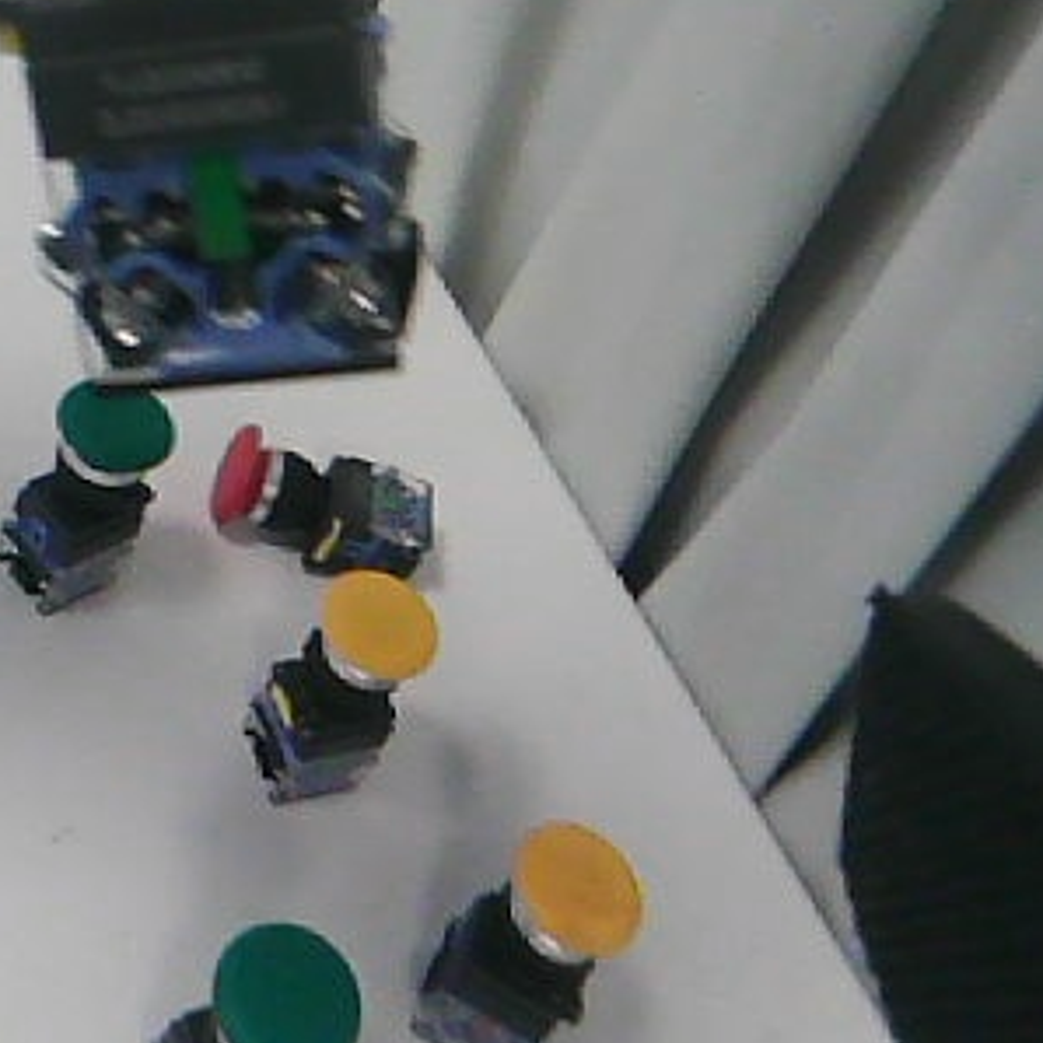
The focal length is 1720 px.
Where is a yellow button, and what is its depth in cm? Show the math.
Location: (579, 887)
Edges: (523, 847), (635, 931)
Size in pixels = √((635 - 523)² + (931 - 847)²) = 140 px
True size ≈ 3.7 cm
Depth = focal length · true size / size in pixels = 1720 · 3.7 / 140 = 45.5 cm
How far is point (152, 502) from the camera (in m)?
0.63
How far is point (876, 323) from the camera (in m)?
0.55
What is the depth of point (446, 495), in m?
0.69
